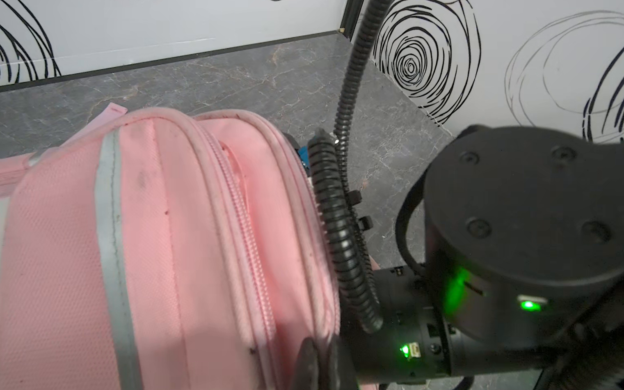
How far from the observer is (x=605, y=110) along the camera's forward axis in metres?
0.41

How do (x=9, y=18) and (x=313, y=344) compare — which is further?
(x=9, y=18)

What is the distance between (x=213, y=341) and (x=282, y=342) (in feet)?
0.09

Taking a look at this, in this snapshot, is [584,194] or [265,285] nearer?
[584,194]

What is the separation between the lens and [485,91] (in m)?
0.54

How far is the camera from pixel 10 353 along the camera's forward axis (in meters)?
0.13

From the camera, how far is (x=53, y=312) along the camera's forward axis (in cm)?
12.7

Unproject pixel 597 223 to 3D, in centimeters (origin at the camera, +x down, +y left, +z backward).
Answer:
(0.7, -7.6, -6.9)

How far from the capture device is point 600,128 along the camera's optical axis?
16.67 inches

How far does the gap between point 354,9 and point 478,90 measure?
0.37m

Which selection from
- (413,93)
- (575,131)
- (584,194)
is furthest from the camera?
(413,93)

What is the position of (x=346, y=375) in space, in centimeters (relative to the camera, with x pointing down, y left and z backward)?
(4.5, -0.9, -7.3)

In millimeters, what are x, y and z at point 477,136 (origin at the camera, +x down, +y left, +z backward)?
(-20, -60, -96)

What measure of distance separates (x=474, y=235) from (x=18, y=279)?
0.646 ft

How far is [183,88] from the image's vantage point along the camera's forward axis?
0.48 metres

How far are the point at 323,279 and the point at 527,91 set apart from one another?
58.7 cm

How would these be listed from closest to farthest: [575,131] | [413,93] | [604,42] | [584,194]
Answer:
[584,194] < [604,42] < [575,131] < [413,93]

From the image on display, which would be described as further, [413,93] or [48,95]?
[413,93]

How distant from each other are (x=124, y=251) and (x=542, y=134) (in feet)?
0.54

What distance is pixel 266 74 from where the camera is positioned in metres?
0.55

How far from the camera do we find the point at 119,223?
124 millimetres

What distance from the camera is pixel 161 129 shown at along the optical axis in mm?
133

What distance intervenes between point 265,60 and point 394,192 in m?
0.37
